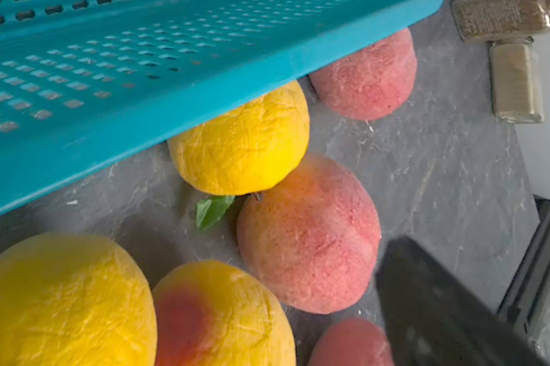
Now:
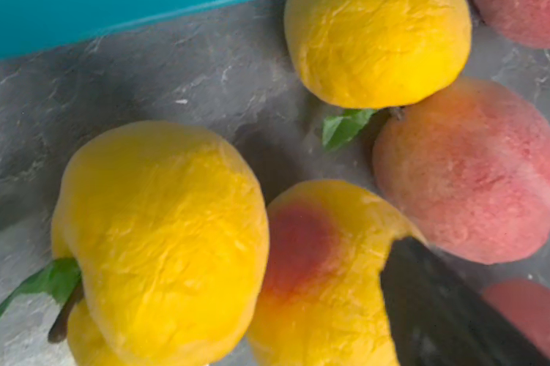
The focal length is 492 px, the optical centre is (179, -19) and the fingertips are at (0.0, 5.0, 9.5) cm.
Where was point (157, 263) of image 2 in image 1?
out of view
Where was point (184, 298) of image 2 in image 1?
out of view
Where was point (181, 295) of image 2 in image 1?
out of view
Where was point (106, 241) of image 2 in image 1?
out of view
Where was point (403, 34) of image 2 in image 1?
[259, 134]
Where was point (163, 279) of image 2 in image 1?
out of view
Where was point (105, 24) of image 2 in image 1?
[34, 190]
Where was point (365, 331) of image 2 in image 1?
out of view
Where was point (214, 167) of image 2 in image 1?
[111, 277]
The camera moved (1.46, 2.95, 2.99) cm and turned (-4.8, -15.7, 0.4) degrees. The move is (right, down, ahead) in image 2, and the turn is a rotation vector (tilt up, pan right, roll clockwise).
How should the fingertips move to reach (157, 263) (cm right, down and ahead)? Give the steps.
In image 1: out of view, so can't triangulate
Depth ≈ 13.2 cm
Right of the camera ≈ -0.6 cm
Down from the camera ≈ 7.1 cm
Offset = (right, down, depth) - fingertips = (-0.6, 7.1, 13.2) - (0.0, 5.0, 9.5) = (-0.6, 2.1, 3.7) cm
Between the fingers? no
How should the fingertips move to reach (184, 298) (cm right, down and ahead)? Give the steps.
In image 1: out of view, so can't triangulate
Depth ≈ 13.2 cm
Right of the camera ≈ 0.2 cm
Down from the camera ≈ 8.0 cm
Offset = (right, down, depth) - fingertips = (0.2, 8.0, 13.2) - (0.0, 5.0, 9.5) = (0.2, 3.0, 3.7) cm
Between the fingers? no
